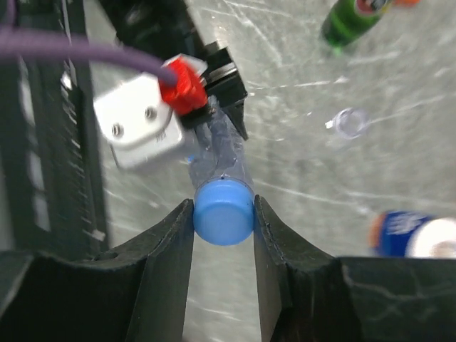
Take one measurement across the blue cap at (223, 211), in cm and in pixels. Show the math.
Physical size ≈ 3.4 cm
Edge pixels: (223, 179), (223, 245)
Size in pixels = 245 − 179 = 66 px
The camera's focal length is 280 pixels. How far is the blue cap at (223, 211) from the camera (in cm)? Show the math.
Depth = focal length × physical size ÷ size in pixels = 280 × 3.4 ÷ 66 = 14.4 cm
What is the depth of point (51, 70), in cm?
43.5
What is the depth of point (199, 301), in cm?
46.3
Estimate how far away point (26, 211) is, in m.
0.429
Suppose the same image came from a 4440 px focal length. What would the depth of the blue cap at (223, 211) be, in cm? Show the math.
Depth = focal length × physical size ÷ size in pixels = 4440 × 3.4 ÷ 66 = 228.7 cm
